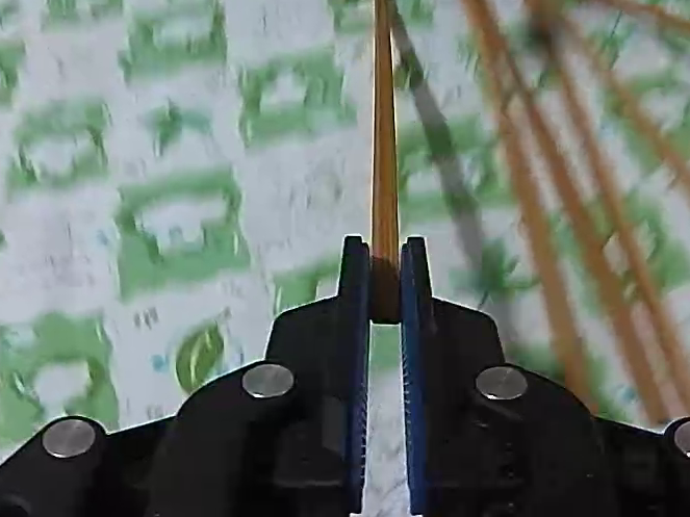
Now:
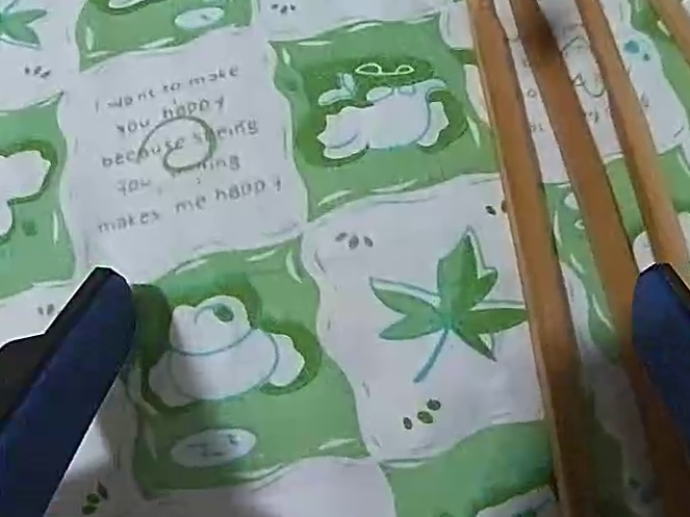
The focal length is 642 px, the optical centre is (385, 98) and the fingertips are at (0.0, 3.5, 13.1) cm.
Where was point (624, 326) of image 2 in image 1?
[601, 293]
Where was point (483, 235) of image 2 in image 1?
[509, 239]
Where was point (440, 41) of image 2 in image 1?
[479, 127]
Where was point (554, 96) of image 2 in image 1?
[551, 160]
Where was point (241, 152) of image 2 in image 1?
[358, 195]
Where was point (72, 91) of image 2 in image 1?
[240, 161]
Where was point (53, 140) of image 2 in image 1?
[231, 191]
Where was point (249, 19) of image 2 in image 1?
[355, 118]
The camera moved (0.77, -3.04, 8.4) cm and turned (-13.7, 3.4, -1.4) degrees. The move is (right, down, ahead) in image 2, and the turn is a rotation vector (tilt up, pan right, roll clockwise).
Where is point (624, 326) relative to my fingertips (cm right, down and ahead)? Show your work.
Match in image 1: (601, 293)
Lens distortion: large, but it mostly cancels out here
Corrected for the turn = (601, 293) rotated by (13.7, -3.4, 1.4) degrees = (548, 136)
Disparity in y = 136 - 326 = -190 px
Pixels from centre = 136 - 98 = 38 px
Depth = (focal length · move down - pixels from centre · move ahead) / disparity = (642 · (-3.04) - 38 · 8.4) / (-190) = (-1951.68 - 319.2) / (-190) = -2270.88 / (-190) = 12.0 cm
Right of the camera ≈ 4.9 cm
Down from the camera ≈ 4.7 cm
From the fingertips = (right, down, depth) - fingertips = (4.9, 4.7, 12.0) - (0.0, 3.5, 13.1) = (4.9, 1.2, -1.1) cm
Would closing now pinch that exact spot? maybe
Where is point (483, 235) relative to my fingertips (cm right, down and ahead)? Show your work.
Match in image 1: (509, 239)
Lens distortion: small
Corrected for the turn = (509, 239) rotated by (13.7, -3.4, 1.4) degrees = (466, 85)
Disparity in y = 85 - 235 = -150 px
Pixels from centre = 85 - 98 = -13 px
Depth = (focal length · move down - pixels from centre · move ahead) / disparity = (642 · (-3.04) - (-13) · 8.4) / (-150) = (-1951.68 - (-109.2)) / (-150) = -1842.48 / (-150) = 12.3 cm
Right of the camera = (x - centre x) · depth / focal length = (483 - 385) · 12.3 / 642 = 1.9 cm
Down from the camera = (y - centre y) · depth / focal length = (235 - 98) · 12.3 / 642 = 2.6 cm
From the fingertips = (right, down, depth) - fingertips = (1.9, 2.6, 12.3) - (0.0, 3.5, 13.1) = (1.9, -0.9, -0.8) cm
Would closing now pinch that exact spot? yes
